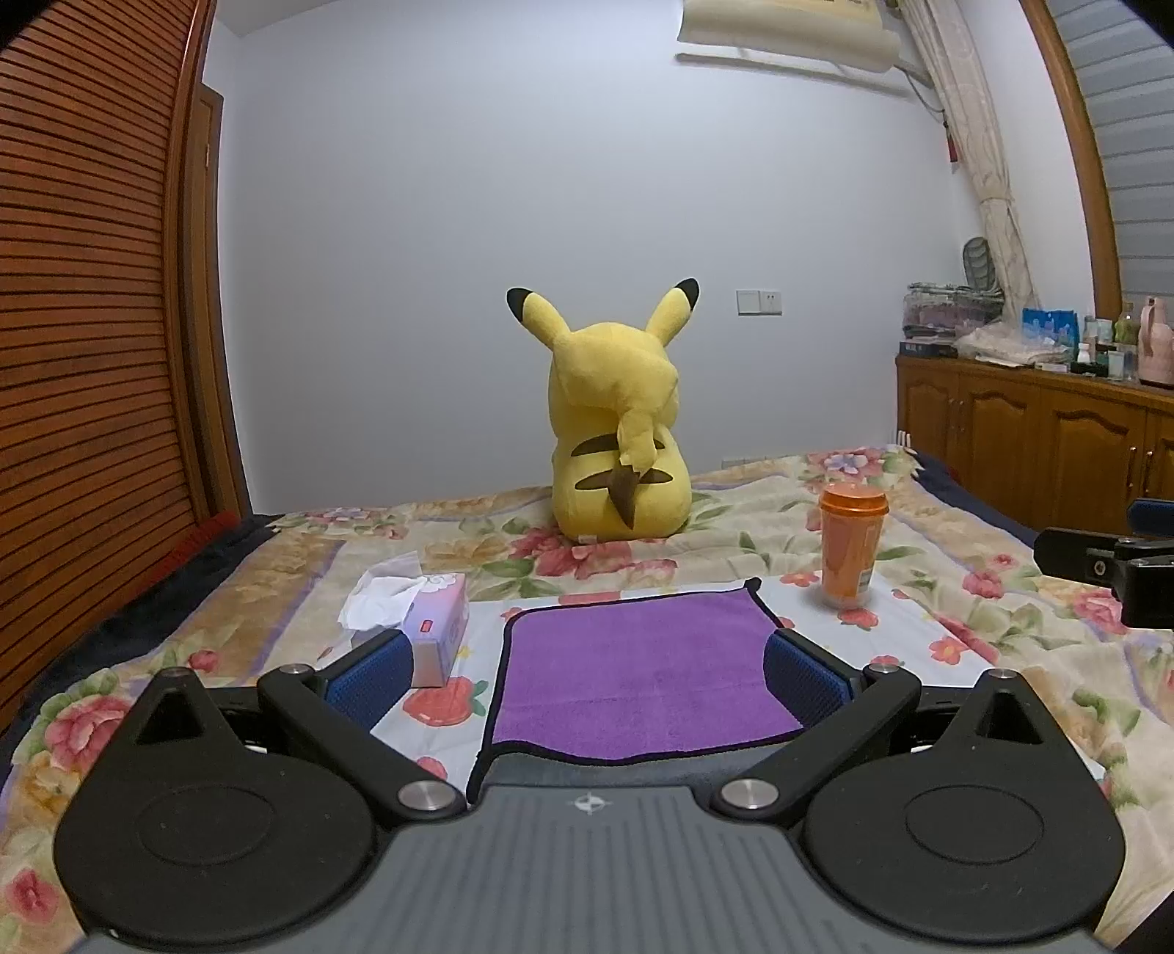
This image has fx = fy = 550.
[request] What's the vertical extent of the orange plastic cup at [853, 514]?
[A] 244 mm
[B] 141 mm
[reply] [B]
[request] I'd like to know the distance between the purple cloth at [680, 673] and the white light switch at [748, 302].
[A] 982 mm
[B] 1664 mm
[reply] [B]
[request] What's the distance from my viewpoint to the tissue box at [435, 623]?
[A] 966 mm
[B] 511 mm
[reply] [B]
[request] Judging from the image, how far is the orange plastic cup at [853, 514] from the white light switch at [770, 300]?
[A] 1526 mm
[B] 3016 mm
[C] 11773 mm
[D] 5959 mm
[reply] [A]
